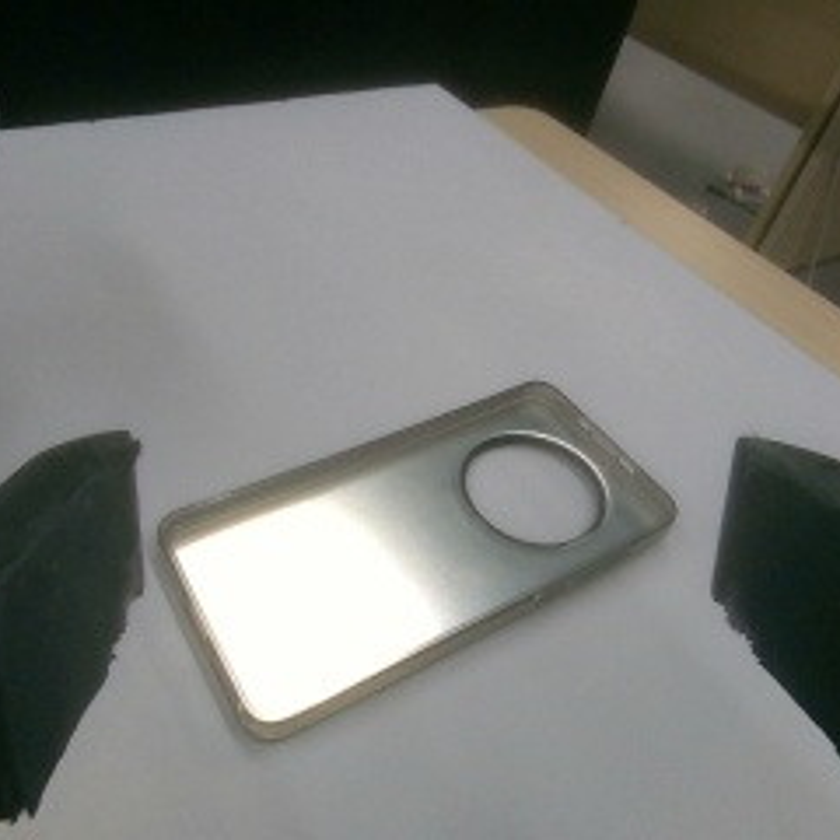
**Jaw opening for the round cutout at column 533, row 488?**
0.053 m.

